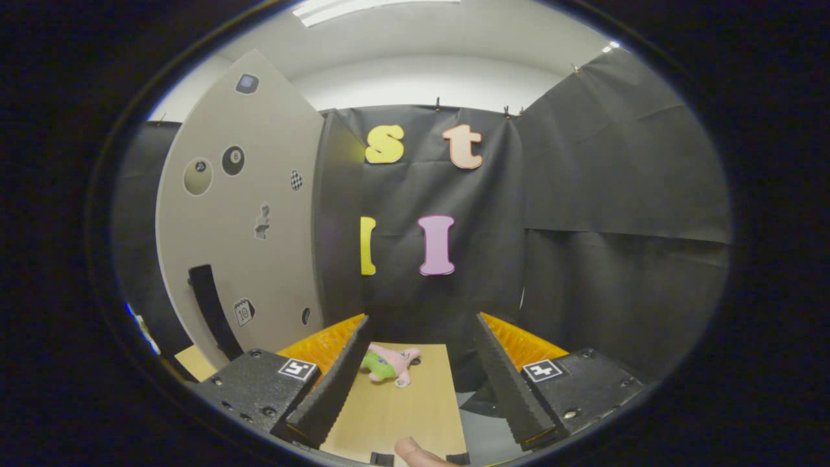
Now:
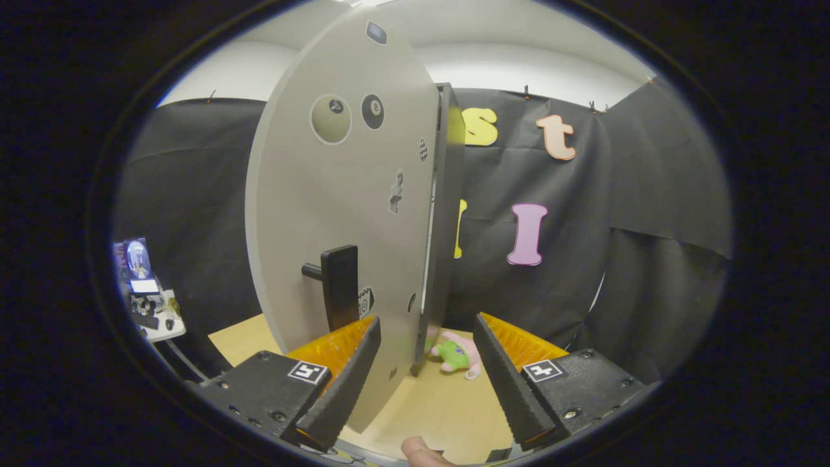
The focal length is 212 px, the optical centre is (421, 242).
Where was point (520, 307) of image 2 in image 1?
[443, 315]
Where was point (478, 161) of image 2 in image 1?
[384, 178]
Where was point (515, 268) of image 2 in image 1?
[430, 278]
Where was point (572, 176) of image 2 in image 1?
[479, 183]
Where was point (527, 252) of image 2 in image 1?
[438, 262]
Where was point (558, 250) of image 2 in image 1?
[473, 257]
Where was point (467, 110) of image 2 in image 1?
[375, 129]
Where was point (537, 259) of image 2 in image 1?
[450, 268]
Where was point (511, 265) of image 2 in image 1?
[425, 276]
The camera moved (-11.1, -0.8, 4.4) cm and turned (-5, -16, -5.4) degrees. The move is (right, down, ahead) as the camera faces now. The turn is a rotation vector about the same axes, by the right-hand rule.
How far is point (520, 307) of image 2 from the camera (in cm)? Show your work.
Same point in image 1: (443, 315)
Lens distortion: too large to triangulate
Depth ≈ 75.0 cm
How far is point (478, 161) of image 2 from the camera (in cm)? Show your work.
Same point in image 1: (384, 178)
Lens distortion: too large to triangulate
Depth ≈ 74.0 cm
